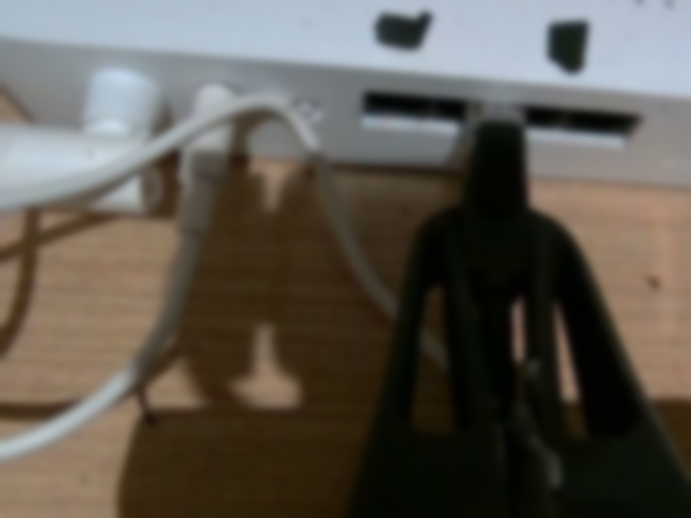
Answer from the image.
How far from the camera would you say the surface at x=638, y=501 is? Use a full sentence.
The range from the camera to the surface at x=638, y=501 is 6.9 cm.
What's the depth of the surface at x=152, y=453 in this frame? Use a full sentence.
The camera is separated from the surface at x=152, y=453 by 12.6 cm.
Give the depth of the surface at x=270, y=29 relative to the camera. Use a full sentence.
The surface at x=270, y=29 is at a depth of 12.1 cm.
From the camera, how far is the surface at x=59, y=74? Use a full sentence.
Measured from the camera, the surface at x=59, y=74 is 13.1 cm away.
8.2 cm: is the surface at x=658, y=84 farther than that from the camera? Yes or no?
yes
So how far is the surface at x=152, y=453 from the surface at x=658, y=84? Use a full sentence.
The segment joining the surface at x=152, y=453 and the surface at x=658, y=84 has a length of 11.4 cm.
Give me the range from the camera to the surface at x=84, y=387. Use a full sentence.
The depth at the surface at x=84, y=387 is 13.1 cm.
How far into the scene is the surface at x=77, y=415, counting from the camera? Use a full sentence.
The picture puts the surface at x=77, y=415 at a depth of 11.5 cm.
